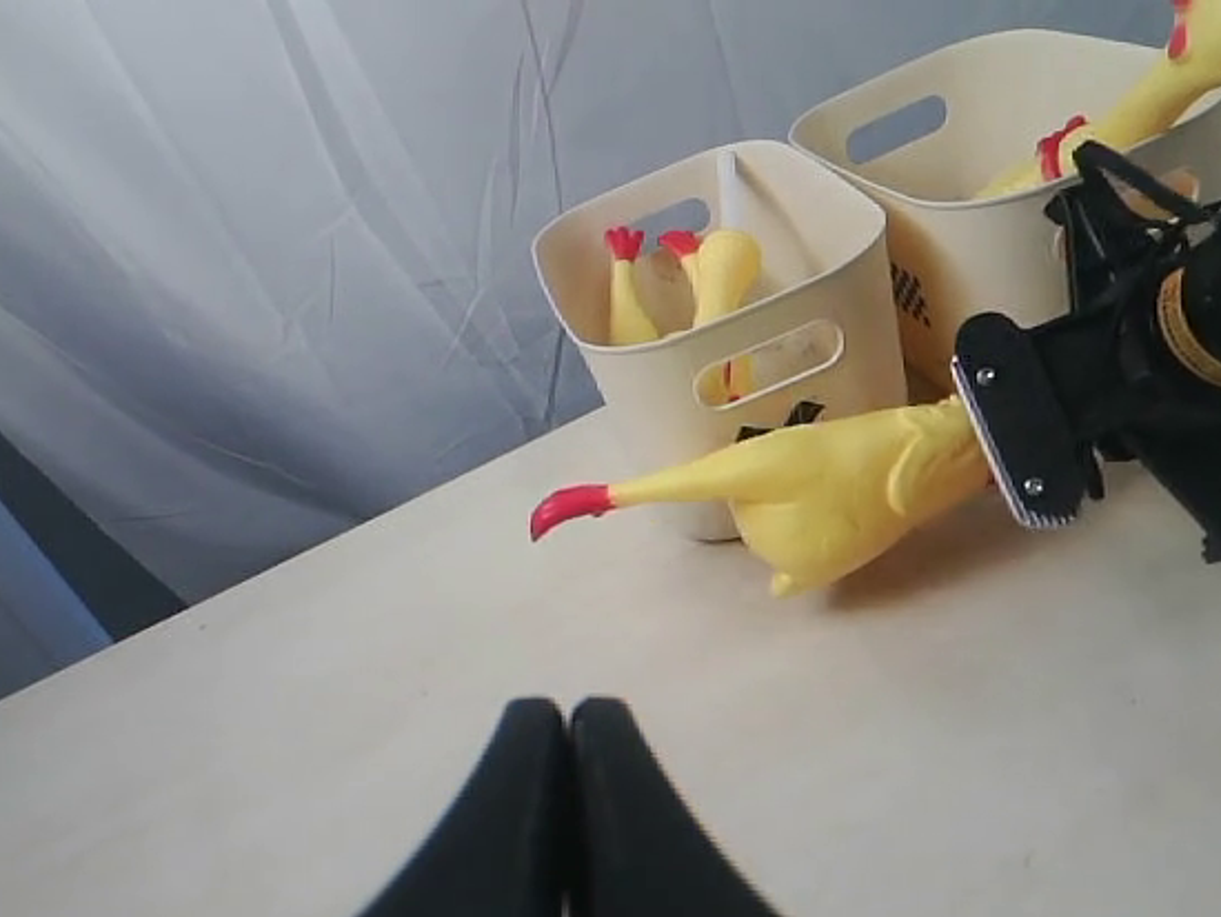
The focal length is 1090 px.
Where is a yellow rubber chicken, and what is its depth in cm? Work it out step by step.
Location: (824, 494)
Endpoints: (744, 443), (786, 593)
Size in the image = √((786 - 744)² + (593 - 443)²) = 156 px
True size ≈ 8.0 cm
Depth = focal length × true size / size in the image = 1090 × 8.0 / 156 = 55.9 cm
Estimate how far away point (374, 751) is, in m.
0.60
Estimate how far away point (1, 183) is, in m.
0.82
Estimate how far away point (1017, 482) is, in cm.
40.8
